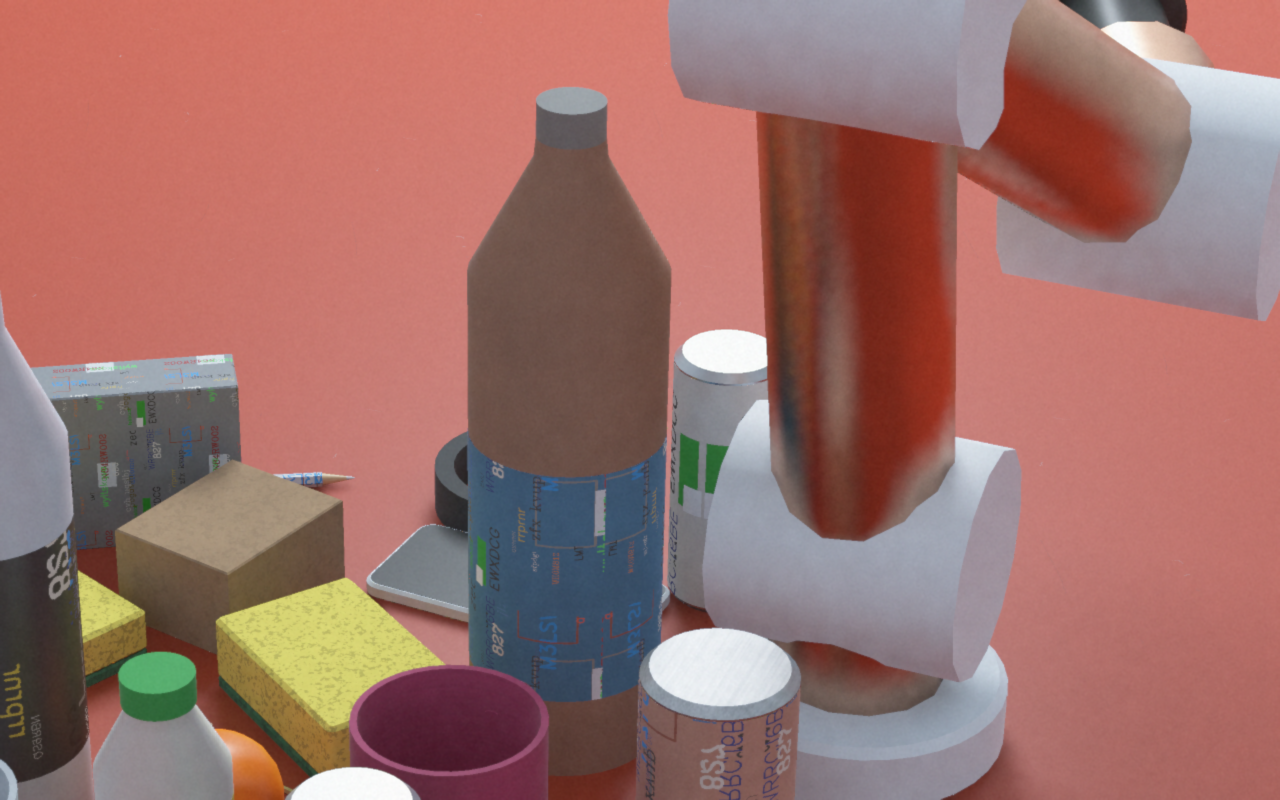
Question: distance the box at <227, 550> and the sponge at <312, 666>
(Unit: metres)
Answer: ~0.10 metres.

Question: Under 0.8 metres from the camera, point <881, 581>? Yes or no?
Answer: No.

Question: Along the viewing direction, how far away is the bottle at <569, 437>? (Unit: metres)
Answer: ~1.33 metres.

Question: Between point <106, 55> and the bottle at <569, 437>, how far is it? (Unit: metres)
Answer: ~0.94 metres.

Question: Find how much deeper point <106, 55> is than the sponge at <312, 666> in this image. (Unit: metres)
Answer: ~0.75 metres.

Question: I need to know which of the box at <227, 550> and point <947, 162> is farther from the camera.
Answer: The box at <227, 550>.

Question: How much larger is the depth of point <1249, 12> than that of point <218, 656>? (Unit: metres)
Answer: ~0.83 metres.

